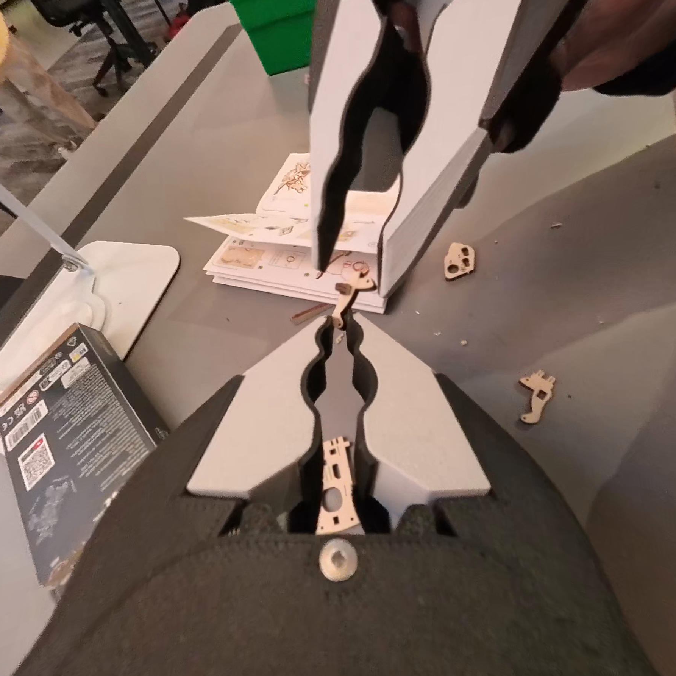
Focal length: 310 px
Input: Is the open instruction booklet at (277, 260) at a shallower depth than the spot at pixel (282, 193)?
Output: yes
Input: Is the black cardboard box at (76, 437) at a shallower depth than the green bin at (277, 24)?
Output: yes
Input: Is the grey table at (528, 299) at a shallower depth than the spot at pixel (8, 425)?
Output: yes
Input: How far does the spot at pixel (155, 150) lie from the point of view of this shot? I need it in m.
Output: around 0.441 m
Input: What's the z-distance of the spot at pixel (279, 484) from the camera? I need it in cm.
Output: around 6.5 cm
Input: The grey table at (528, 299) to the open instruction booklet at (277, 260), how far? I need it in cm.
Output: around 18.7 cm
